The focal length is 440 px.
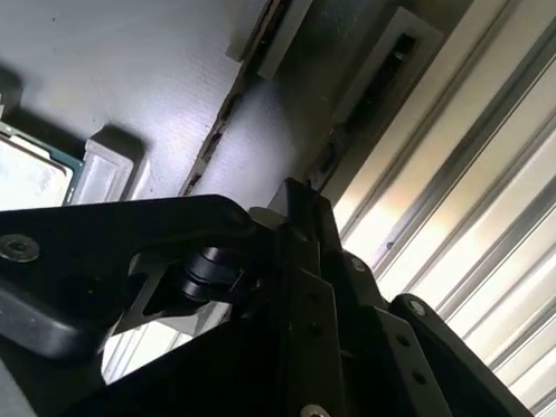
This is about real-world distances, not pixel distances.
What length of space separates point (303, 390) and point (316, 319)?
0.020m

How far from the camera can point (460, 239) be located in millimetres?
181

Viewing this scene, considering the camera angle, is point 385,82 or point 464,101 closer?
point 385,82

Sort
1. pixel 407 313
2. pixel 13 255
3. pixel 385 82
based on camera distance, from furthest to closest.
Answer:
pixel 385 82 > pixel 407 313 > pixel 13 255

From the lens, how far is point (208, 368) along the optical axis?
0.073m

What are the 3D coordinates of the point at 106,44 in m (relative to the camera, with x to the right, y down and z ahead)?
(-0.057, -0.054, 0.148)

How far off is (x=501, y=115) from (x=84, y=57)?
0.483 ft

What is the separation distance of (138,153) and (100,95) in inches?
0.92

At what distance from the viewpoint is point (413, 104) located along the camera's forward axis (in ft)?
0.520

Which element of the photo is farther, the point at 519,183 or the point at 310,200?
the point at 519,183

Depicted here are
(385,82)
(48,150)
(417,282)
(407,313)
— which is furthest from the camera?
(417,282)

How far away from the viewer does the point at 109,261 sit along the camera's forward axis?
0.080 metres

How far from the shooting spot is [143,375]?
67mm

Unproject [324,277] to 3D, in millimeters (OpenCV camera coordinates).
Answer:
(12, 18, 113)

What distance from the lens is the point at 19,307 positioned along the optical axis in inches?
2.57

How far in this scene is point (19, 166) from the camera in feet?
0.513

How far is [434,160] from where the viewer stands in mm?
167

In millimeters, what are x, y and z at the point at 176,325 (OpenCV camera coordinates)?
(-46, 54, 200)

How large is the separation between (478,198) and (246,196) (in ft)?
0.298

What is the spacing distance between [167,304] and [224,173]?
0.070 metres

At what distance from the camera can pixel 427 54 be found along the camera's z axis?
0.126m

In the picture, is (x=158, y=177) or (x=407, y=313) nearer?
(x=407, y=313)
